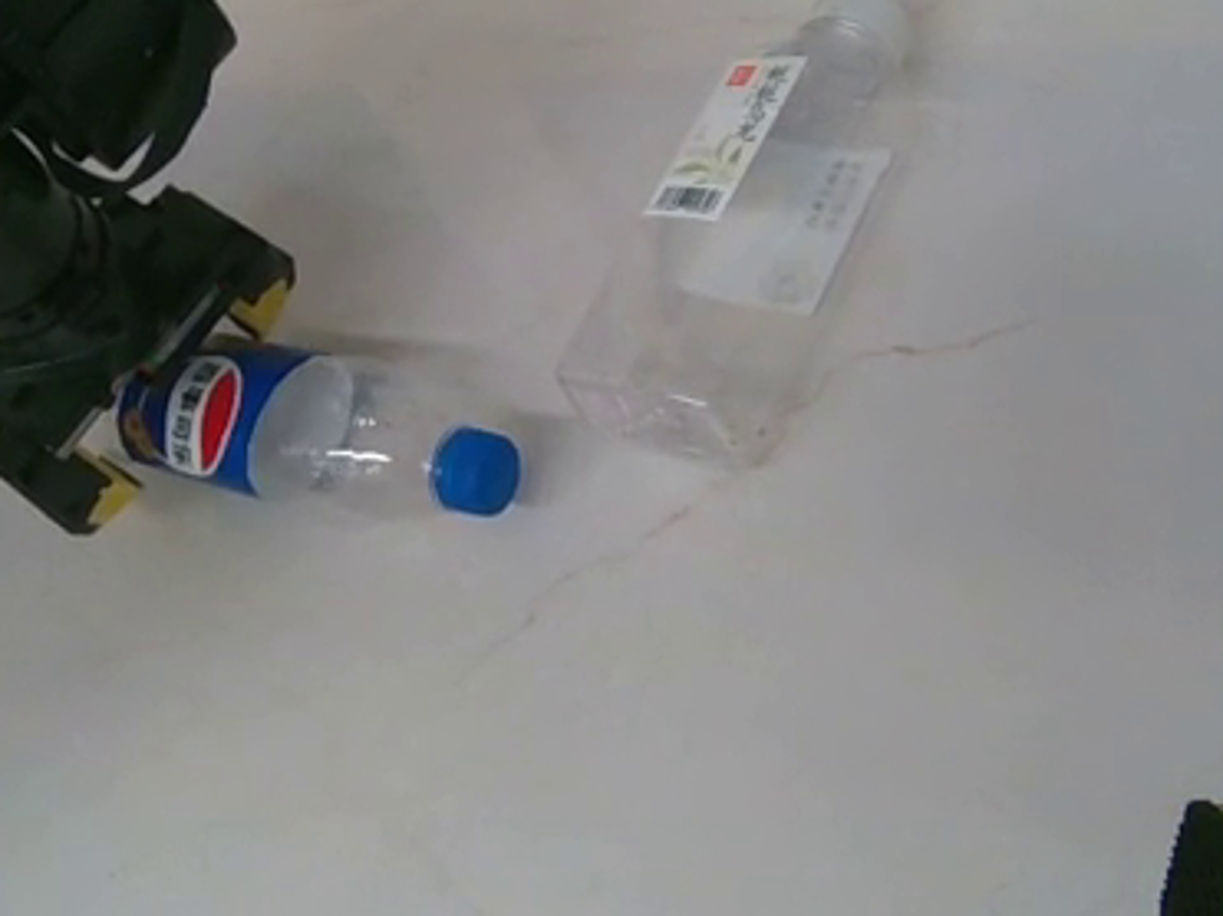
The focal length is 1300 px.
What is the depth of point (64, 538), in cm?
57.2
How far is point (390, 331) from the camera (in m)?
0.558
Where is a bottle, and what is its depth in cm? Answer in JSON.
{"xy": [690, 354], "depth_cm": 48.5}
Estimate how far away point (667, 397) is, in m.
0.441
